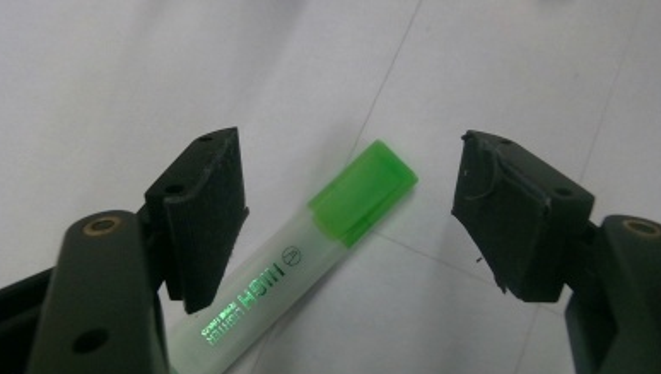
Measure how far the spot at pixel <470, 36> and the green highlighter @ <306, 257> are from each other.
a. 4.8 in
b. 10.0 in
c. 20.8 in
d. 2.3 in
a

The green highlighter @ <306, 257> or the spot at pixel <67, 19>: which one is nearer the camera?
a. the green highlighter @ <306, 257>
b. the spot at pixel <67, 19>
a

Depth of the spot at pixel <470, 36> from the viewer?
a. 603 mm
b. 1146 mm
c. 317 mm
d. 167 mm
d

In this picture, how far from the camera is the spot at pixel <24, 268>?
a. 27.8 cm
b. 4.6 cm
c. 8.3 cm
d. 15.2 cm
d

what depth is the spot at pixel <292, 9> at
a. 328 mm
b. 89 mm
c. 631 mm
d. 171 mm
d

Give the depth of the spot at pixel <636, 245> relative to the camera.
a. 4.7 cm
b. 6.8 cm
b

